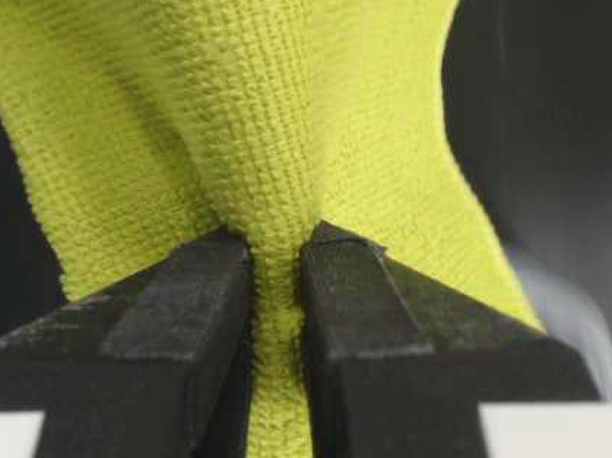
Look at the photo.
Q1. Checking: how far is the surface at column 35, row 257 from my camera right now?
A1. 33.1 cm

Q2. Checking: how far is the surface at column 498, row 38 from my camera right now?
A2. 31.0 cm

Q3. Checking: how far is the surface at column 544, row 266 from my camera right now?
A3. 32.0 cm

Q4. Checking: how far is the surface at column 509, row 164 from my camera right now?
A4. 31.8 cm

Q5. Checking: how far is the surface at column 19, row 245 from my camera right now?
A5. 33.1 cm

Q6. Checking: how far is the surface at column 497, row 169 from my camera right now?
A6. 31.7 cm

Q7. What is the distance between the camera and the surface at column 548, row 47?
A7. 31.2 cm

